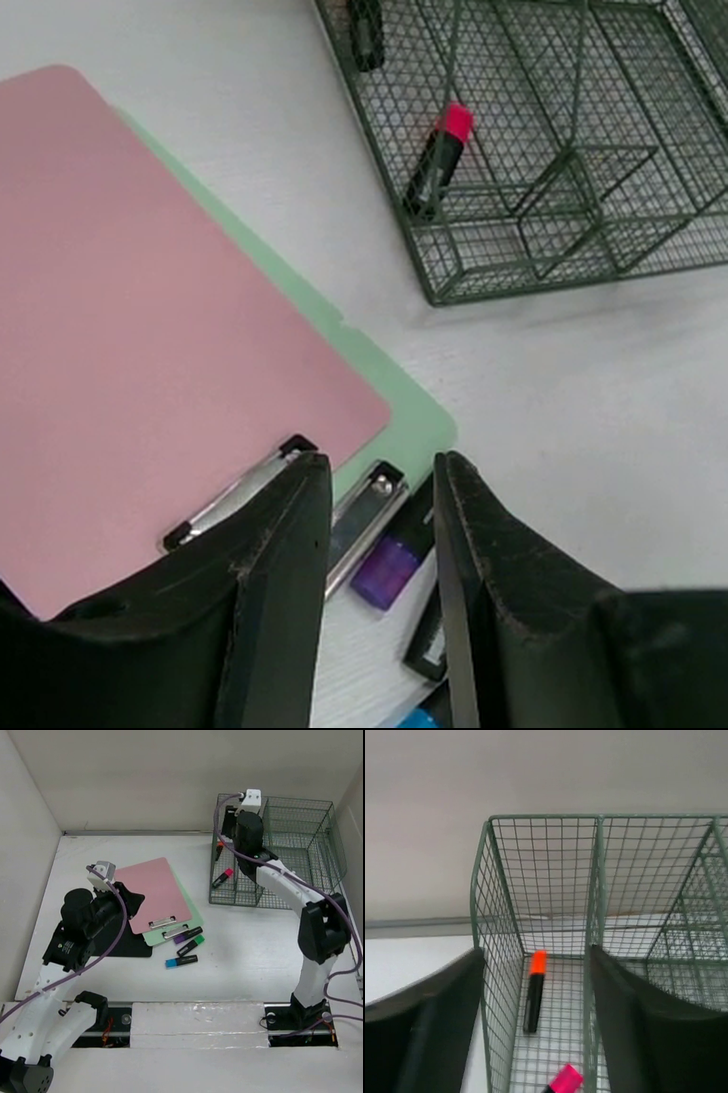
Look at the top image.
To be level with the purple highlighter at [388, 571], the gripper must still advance 9.4 centimetres.
